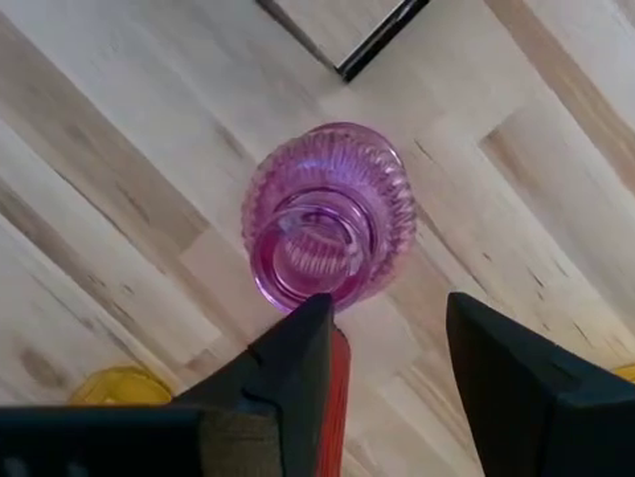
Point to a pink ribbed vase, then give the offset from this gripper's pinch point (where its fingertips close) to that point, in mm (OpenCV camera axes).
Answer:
(330, 217), offset (-15, -24, 17)

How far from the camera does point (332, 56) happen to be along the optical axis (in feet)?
0.686

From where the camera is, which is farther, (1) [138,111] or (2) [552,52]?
(1) [138,111]

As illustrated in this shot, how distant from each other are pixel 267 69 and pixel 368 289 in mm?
139

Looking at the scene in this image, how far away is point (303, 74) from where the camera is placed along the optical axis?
21.4 centimetres

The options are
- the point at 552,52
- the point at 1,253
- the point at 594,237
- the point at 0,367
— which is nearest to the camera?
the point at 552,52

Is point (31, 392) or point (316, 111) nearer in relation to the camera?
point (316, 111)

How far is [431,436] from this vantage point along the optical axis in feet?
0.864

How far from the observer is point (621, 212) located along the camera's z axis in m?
0.212

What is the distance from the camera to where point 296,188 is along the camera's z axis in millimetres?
134

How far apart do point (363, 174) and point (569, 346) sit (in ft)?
0.597

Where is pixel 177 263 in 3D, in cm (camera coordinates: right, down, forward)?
(-7.9, 1.4, 25.1)

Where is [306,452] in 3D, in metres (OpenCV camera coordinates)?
(-0.002, 0.039, 0.078)

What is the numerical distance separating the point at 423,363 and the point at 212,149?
0.170 metres

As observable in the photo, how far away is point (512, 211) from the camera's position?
219 millimetres

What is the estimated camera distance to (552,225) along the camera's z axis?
0.219 metres

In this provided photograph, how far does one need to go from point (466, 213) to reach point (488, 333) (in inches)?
6.09

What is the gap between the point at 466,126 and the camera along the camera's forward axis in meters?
0.210
